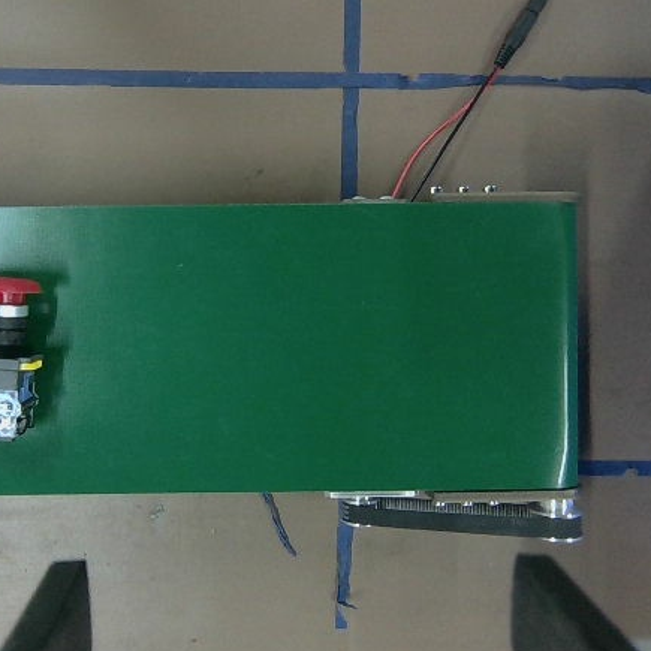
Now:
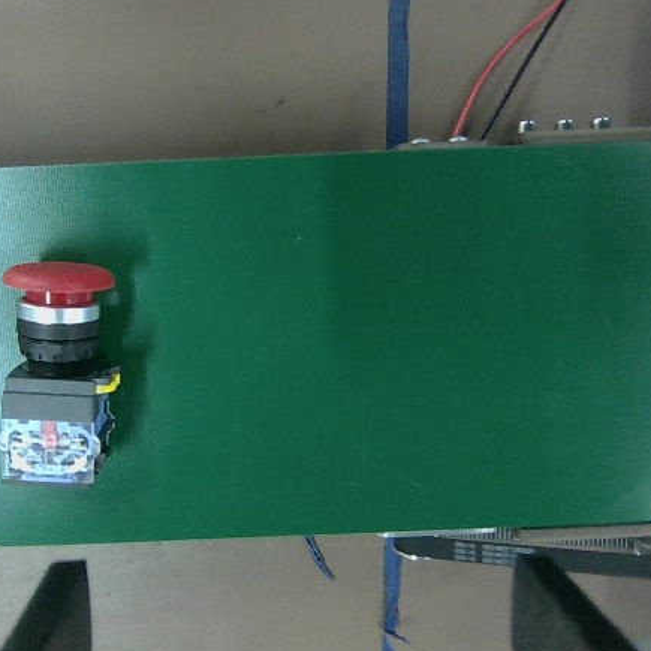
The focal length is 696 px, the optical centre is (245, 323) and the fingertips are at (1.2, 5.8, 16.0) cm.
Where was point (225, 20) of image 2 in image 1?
[220, 111]
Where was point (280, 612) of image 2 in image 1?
[250, 583]
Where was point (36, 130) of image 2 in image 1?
[69, 185]
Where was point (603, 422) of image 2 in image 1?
[493, 410]
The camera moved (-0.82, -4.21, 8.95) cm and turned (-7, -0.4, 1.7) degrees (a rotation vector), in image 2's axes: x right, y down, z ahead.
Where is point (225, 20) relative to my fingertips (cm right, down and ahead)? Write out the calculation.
Match in image 1: (220, 111)
Lens distortion: small
Without the rotation = (220, 111) rotated by (7, 0.4, -1.7) degrees = (216, 15)
Shift in x = 216 - 225 = -9 px, too small to triangulate
Depth by eye ~ 32.3 cm
Right of the camera = (x - centre x) * depth / focal length = (225 - 245) * 32.3 / 696 = -0.9 cm
Down from the camera = (y - centre y) * depth / focal length = (20 - 323) * 32.3 / 696 = -14.1 cm
Offset = (right, down, depth) - fingertips = (-0.9, -14.1, 32.3) - (1.2, 5.8, 16.0) = (-2.1, -19.9, 16.3) cm
Would the fingertips close on that exact spot? no
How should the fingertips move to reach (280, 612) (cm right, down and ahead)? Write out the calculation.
Match in image 1: (250, 583)
Lens distortion: small
Without the rotation = (250, 583) rotated by (7, 0.4, -1.7) degrees = (261, 490)
Shift in y = 490 - 612 = -122 px
Pixels from centre = 490 - 323 = 167 px
Depth = (focal length * move down - pixels from centre * move ahead) / shift = (696 * (-4.21) - 167 * 8.95) / (-122) = (-2930.16 - 1494.65) / (-122) = -4424.81 / (-122) = 36.3 cm
Right of the camera = (x - centre x) * depth / focal length = (280 - 245) * 36.3 / 696 = 1.8 cm
Down from the camera = (y - centre y) * depth / focal length = (612 - 323) * 36.3 / 696 = 15.1 cm
Offset = (right, down, depth) - fingertips = (1.8, 15.1, 36.3) - (1.2, 5.8, 16.0) = (0.6, 9.3, 20.3) cm
Would the fingertips close on that exact spot? no
